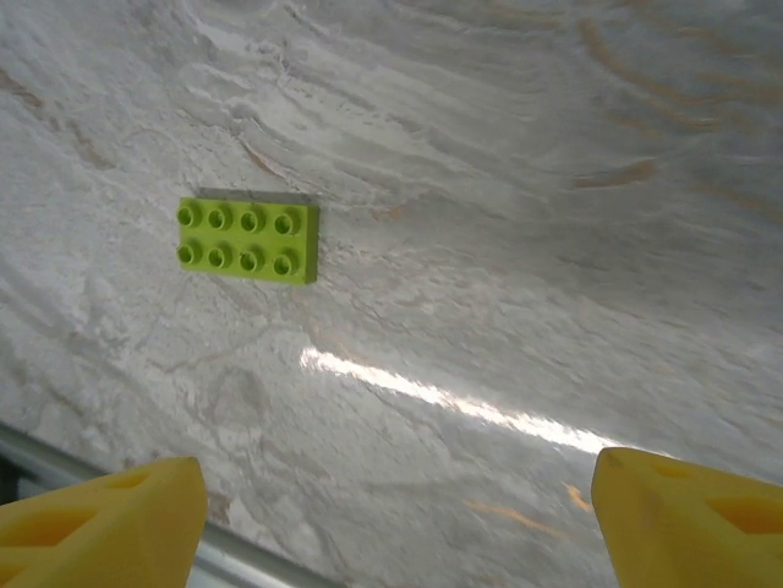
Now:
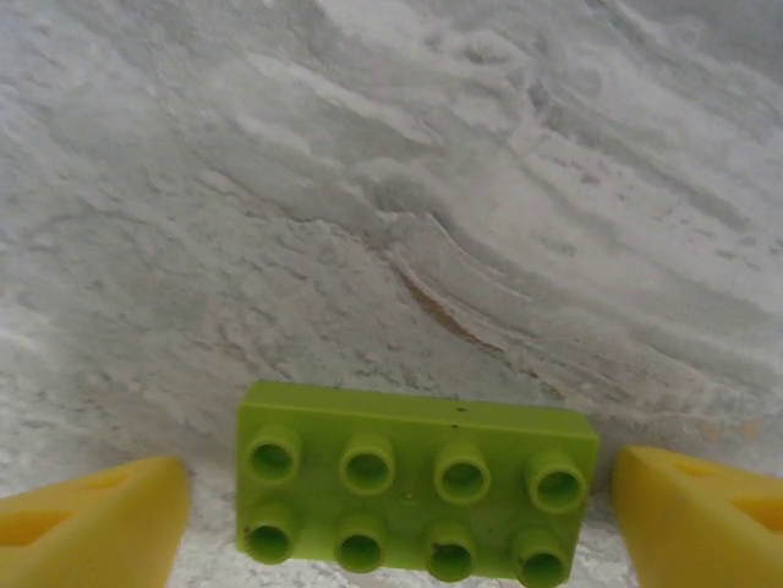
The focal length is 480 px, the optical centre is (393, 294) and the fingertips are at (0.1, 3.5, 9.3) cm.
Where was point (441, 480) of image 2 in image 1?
[240, 221]
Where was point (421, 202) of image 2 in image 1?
[249, 113]
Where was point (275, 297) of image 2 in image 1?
[201, 159]
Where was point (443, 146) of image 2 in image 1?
[254, 89]
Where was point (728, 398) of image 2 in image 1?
[381, 196]
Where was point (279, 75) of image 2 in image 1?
[199, 68]
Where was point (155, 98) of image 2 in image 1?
[162, 83]
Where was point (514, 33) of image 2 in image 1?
[275, 40]
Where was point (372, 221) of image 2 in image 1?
[232, 123]
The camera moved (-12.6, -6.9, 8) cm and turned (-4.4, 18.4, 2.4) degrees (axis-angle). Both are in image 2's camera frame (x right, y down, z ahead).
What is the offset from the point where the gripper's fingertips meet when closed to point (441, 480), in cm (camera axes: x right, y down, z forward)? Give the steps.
Same point in image 1: (240, 221)
Lens distortion: small
With the camera's turn undone = (240, 221) rotated by (4.4, -18.4, -2.4) degrees = (34, 177)
Disparity in x = 34 - 441 = -407 px
Pixels from centre = 34 - 393 = -359 px
Depth = (focal length · move right - pixels from centre · move ahead) / disparity = (480 · (-12.6) - (-359) · 8) / (-407) = (-6048 - (-2872)) / (-407) = -3176 / (-407) = 7.8 cm
Right of the camera = (x - centre x) · depth / focal length = (441 - 393) · 7.8 / 480 = 0.8 cm
Down from the camera = (y - centre y) · depth / focal length = (480 - 294) · 7.8 / 480 = 3.0 cm
Offset = (right, down, depth) - fingertips = (0.8, 3.0, 7.8) - (0.1, 3.5, 9.3) = (0.7, -0.5, -1.5) cm
Between the fingers? maybe
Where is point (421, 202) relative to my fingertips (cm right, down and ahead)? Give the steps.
Same point in image 1: (249, 113)
Lens distortion: small
With the camera's turn undone = (249, 113) rotated by (4.4, -18.4, -2.4) degrees = (35, 44)
Disparity in x = 35 - 421 = -386 px
Pixels from centre = 35 - 393 = -358 px
Depth = (focal length · move right - pixels from centre · move ahead) / disparity = (480 · (-12.6) - (-358) · 8) / (-386) = (-6048 - (-2864)) / (-386) = -3184 / (-386) = 8.2 cm
Right of the camera = (x - centre x) · depth / focal length = (421 - 393) · 8.2 / 480 = 0.5 cm
Down from the camera = (y - centre y) · depth / focal length = (202 - 294) · 8.2 / 480 = -1.6 cm
Offset = (right, down, depth) - fingertips = (0.5, -1.6, 8.2) - (0.1, 3.5, 9.3) = (0.4, -5.1, -1.1) cm
Between the fingers? no
